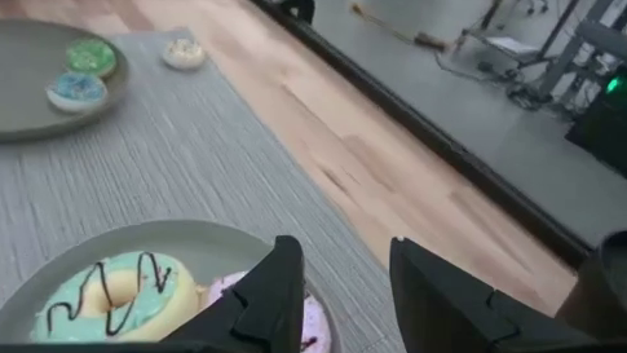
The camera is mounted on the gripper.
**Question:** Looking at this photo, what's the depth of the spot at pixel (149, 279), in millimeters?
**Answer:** 226 mm

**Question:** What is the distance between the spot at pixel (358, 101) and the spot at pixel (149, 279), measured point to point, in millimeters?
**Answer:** 374 mm

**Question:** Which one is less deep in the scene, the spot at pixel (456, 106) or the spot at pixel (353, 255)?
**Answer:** the spot at pixel (353, 255)

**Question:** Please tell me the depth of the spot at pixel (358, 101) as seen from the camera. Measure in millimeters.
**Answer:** 535 mm

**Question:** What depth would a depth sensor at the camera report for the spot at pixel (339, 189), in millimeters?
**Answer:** 399 mm

